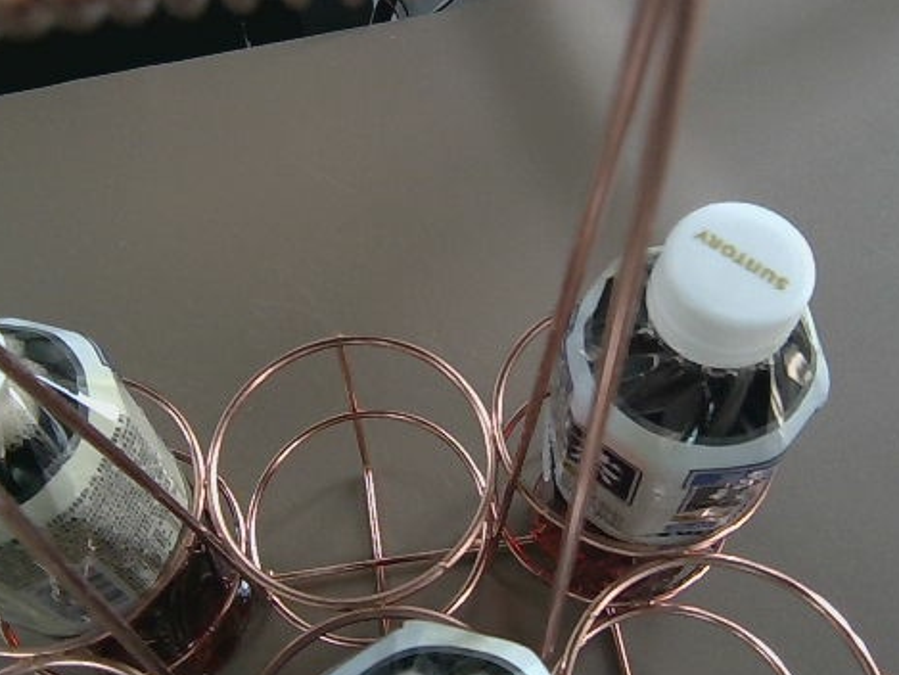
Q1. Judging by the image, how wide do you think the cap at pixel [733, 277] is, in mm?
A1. Approx. 30 mm

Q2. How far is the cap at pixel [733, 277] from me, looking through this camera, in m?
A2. Approx. 0.18 m

